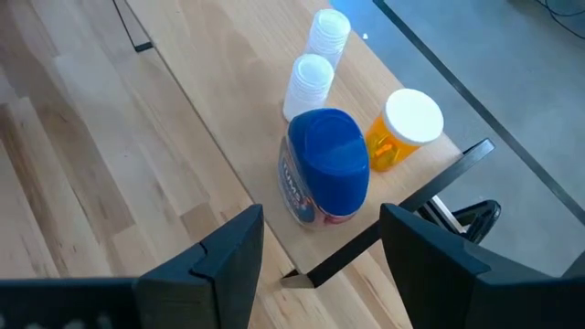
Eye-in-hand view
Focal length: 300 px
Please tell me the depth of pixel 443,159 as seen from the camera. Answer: Measured from the camera, pixel 443,159 is 0.285 meters away.
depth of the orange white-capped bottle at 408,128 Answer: The camera sees the orange white-capped bottle at 408,128 at a depth of 0.210 meters.
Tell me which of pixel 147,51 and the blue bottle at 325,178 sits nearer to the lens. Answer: Between the blue bottle at 325,178 and pixel 147,51, the nearer to the camera turns out to be the blue bottle at 325,178.
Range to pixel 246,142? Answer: The camera sees pixel 246,142 at a depth of 0.256 meters.
